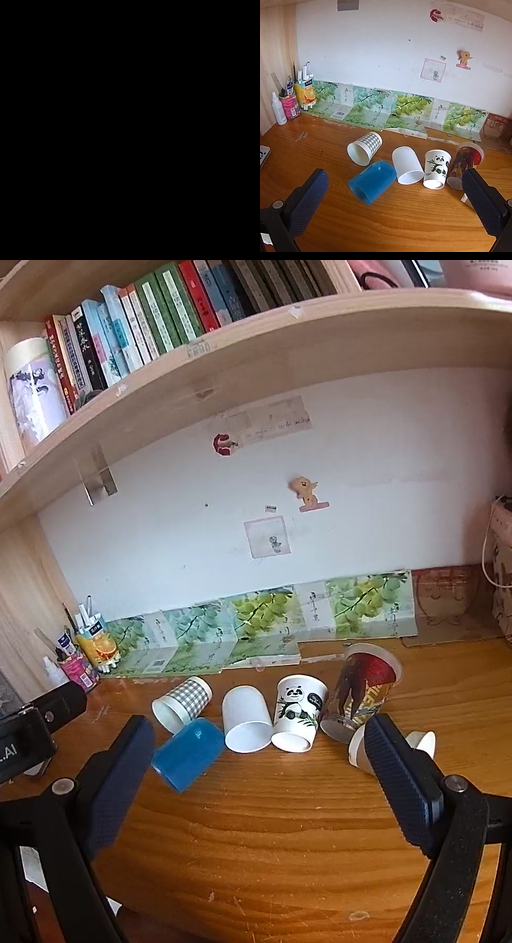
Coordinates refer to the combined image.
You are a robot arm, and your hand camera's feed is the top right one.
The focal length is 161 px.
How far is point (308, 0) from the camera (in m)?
0.39
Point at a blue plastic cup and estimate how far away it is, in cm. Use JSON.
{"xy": [372, 185], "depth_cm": 32.1}
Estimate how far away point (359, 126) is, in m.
0.56
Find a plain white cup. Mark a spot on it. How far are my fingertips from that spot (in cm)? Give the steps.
Where the fingertips would meet: pixel (393, 165), depth ≈ 13.1 cm
Plain white cup: pixel (407, 165), depth ≈ 37.5 cm
Forward = object depth − fingertip depth = 37.5 − 13.1 = 24.4 cm
Right of the fingertips ≈ 3.3 cm
Down from the fingertips ≈ 6.6 cm
Straight-line distance = √(forward² + right² + down²) = √(24.4² + 3.3² + 6.6²) = 25.5 cm
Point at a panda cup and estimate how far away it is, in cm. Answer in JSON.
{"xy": [435, 168], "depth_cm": 36.7}
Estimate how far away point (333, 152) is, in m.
0.45
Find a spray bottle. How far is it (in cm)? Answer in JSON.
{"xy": [279, 108], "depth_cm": 47.9}
